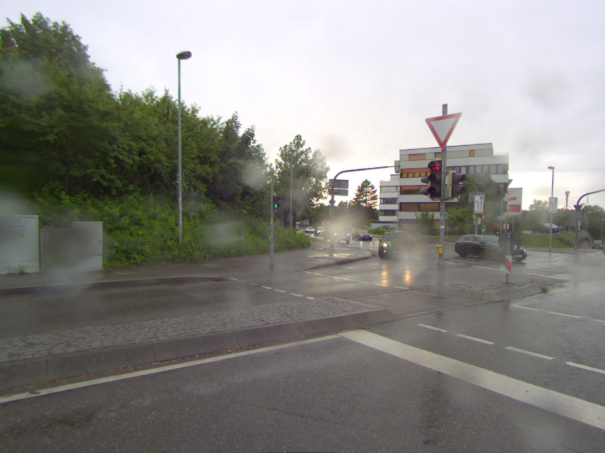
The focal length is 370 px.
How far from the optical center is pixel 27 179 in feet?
44.0

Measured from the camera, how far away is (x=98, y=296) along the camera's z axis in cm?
1156

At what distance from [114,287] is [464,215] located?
5702 cm

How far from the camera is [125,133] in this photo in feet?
54.4

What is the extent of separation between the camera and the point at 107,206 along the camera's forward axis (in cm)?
1418

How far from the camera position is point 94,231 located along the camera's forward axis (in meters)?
11.5

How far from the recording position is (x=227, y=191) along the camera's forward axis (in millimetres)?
24953

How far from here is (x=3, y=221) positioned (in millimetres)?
10055

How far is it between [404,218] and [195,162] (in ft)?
193

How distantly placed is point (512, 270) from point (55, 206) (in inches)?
590

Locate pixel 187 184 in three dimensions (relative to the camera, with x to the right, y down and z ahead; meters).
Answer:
(-6.12, -2.15, 19.88)

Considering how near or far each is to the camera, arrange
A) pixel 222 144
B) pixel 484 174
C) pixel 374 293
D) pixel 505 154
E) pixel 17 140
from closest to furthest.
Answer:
pixel 374 293 → pixel 17 140 → pixel 222 144 → pixel 484 174 → pixel 505 154

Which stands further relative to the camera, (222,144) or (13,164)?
(222,144)

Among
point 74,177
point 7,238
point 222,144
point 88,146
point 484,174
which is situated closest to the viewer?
point 7,238

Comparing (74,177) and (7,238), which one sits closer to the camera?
(7,238)

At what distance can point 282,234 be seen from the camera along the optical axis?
23.2m

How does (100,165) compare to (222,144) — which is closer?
(100,165)

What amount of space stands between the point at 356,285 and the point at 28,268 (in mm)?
9103

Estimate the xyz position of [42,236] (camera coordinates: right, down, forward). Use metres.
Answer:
(-7.35, 0.26, 10.53)

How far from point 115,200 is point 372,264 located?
11020mm

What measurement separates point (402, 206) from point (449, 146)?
67167 mm

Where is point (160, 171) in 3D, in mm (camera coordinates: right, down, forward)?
(-6593, -2445, 17324)

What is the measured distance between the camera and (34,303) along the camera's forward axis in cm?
1038
